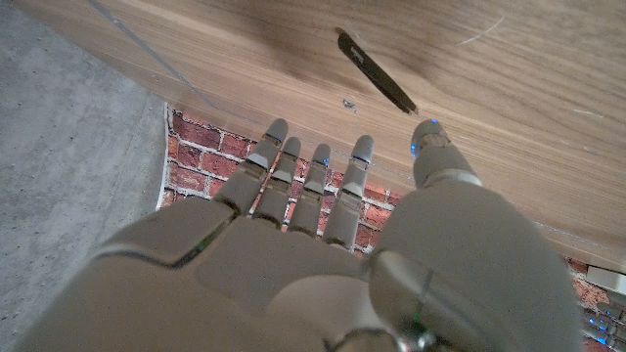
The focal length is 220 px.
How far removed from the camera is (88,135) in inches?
17.34

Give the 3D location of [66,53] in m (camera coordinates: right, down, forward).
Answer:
(-0.425, -0.204, 0.368)

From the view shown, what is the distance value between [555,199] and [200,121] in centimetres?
82.9

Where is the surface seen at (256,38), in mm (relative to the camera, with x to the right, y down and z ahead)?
(-47, -105, 170)

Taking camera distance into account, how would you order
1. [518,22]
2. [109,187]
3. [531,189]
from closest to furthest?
1. [518,22]
2. [531,189]
3. [109,187]

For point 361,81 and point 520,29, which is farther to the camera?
point 361,81

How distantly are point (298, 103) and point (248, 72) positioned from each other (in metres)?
0.06

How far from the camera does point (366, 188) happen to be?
0.70 meters

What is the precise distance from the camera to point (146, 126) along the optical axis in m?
0.56

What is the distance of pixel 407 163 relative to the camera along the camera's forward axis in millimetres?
341

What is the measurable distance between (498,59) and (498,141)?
99mm

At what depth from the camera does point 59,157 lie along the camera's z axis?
40.7cm

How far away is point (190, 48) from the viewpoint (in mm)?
227

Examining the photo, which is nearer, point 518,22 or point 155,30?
point 518,22

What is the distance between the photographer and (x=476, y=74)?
0.414ft

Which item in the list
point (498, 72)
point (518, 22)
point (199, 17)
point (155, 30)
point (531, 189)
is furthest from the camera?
point (531, 189)

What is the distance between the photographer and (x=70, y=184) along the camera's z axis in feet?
1.44

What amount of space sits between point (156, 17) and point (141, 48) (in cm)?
11.9

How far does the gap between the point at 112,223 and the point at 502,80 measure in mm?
779

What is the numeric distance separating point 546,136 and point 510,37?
0.10 m

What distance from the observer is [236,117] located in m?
0.47

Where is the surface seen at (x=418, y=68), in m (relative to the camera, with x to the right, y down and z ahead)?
(0.065, -0.068, 0.139)

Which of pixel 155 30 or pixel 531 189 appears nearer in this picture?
pixel 155 30
